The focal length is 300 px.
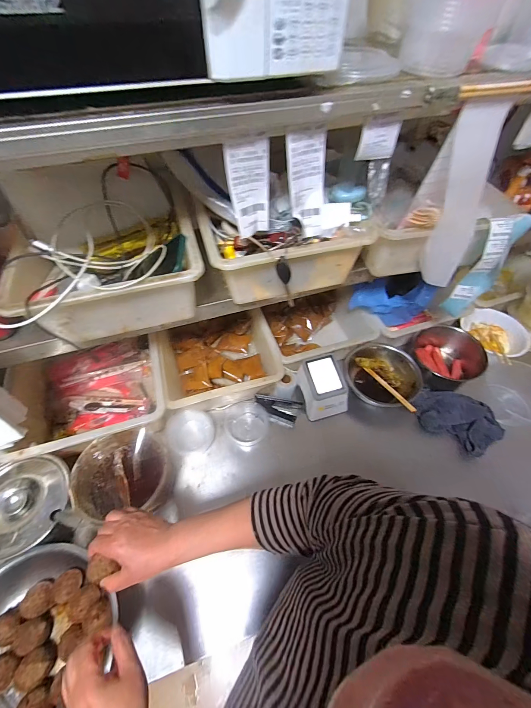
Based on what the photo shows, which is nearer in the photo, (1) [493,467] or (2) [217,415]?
(2) [217,415]

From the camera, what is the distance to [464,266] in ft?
1.795

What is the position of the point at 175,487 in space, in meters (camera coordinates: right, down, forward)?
(-0.194, 0.289, 0.636)

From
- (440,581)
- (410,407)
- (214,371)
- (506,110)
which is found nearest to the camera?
(440,581)

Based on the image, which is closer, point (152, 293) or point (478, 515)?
point (478, 515)

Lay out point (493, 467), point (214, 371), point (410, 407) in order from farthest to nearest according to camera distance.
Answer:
point (493, 467)
point (214, 371)
point (410, 407)

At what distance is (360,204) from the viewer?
1.689 feet

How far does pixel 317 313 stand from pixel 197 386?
1.323 feet

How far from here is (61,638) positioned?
476mm

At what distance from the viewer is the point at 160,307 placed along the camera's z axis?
0.485 meters

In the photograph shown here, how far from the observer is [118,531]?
1.327 feet

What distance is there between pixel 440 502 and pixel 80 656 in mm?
430

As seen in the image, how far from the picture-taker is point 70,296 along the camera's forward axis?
0.395 metres

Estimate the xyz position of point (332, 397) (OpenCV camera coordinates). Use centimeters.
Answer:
(15.8, 10.2, 69.5)

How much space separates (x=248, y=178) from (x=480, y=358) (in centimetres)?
72.1

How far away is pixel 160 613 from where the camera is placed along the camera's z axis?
52.1 centimetres

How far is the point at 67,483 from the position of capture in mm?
547

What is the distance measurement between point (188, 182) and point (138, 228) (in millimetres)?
136

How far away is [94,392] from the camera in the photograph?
750mm

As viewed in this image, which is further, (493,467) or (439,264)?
(493,467)

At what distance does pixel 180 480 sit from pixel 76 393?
1.150 ft

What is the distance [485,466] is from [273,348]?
2.936 feet

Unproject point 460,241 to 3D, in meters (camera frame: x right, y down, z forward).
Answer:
(0.340, -0.196, 0.519)
